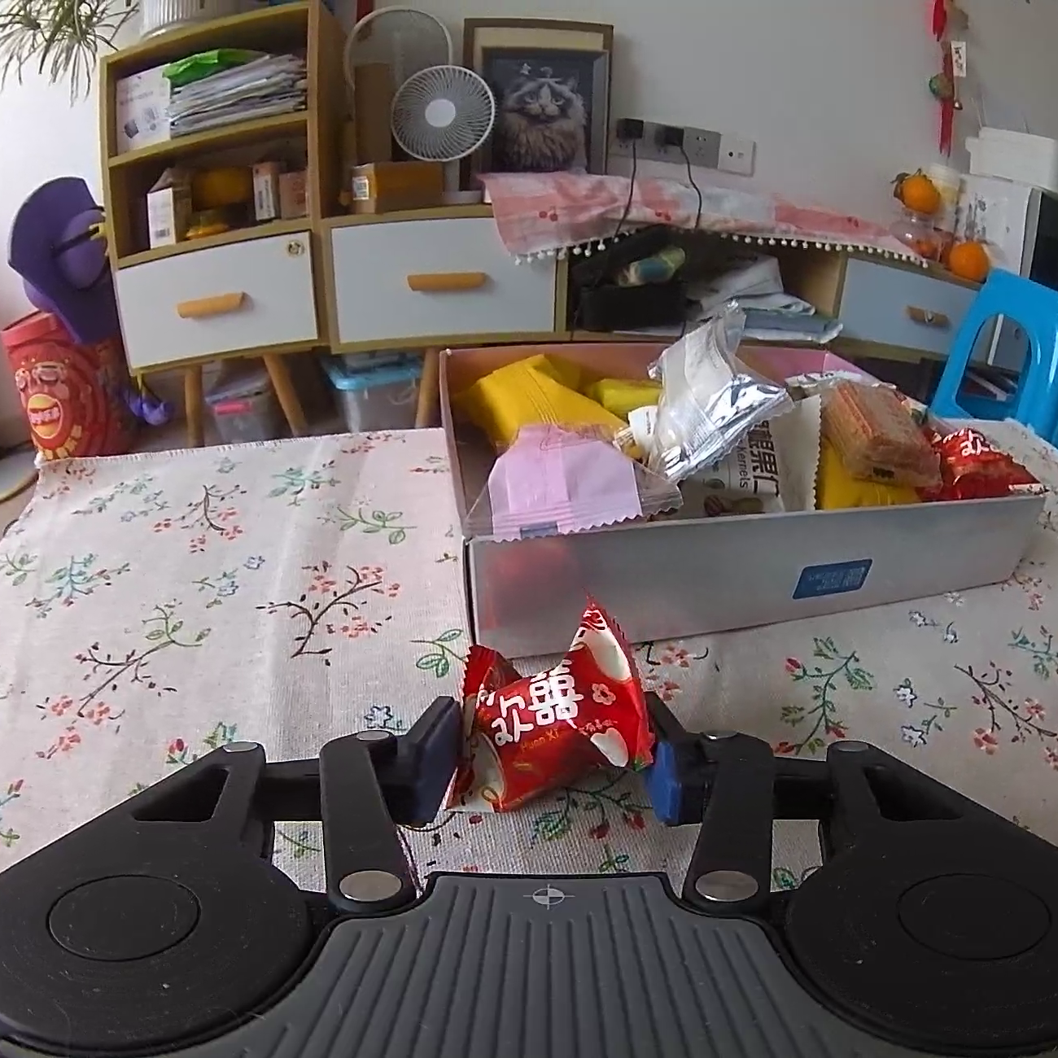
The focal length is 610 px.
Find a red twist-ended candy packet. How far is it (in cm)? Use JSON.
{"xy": [562, 717], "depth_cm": 12.8}
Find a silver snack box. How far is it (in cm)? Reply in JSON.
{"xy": [713, 583], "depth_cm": 18.7}
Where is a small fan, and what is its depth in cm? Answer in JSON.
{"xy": [440, 107], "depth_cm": 80.3}
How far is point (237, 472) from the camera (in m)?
0.293
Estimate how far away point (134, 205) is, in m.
0.727
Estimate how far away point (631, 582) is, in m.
0.180
